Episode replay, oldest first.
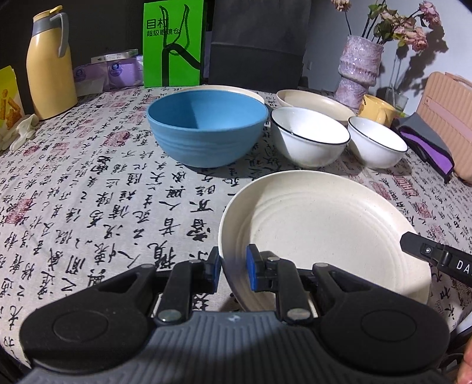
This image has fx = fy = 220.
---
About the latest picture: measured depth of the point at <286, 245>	19 cm
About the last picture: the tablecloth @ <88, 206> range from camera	22 cm
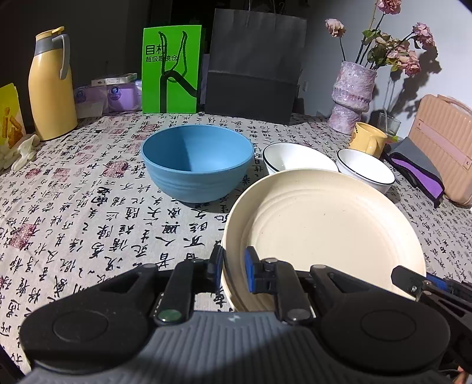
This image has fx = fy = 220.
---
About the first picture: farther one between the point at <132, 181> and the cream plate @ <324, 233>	the point at <132, 181>
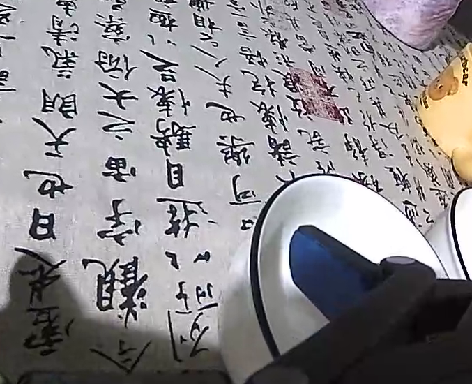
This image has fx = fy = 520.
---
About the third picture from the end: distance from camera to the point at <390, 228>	20 cm
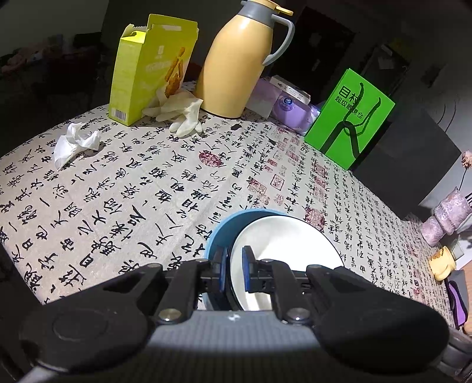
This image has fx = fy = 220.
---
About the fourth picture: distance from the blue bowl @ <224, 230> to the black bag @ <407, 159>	68 cm
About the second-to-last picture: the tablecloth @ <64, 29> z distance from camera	29 cm
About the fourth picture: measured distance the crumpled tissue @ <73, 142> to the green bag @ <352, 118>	70 cm
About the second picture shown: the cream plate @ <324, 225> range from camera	22 cm
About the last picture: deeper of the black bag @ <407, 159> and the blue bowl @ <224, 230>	the black bag
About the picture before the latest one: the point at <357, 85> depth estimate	45 cm
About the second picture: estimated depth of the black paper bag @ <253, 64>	55 cm
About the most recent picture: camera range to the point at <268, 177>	43 cm
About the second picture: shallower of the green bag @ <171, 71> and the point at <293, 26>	the point at <293, 26>
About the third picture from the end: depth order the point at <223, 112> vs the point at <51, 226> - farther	the point at <223, 112>
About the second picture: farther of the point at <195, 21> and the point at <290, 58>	the point at <195, 21>
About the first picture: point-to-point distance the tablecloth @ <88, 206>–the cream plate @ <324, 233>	26 cm
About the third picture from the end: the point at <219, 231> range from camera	27 cm
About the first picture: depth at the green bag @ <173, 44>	51 cm
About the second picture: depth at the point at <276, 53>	52 cm
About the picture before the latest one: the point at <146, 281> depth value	22 cm
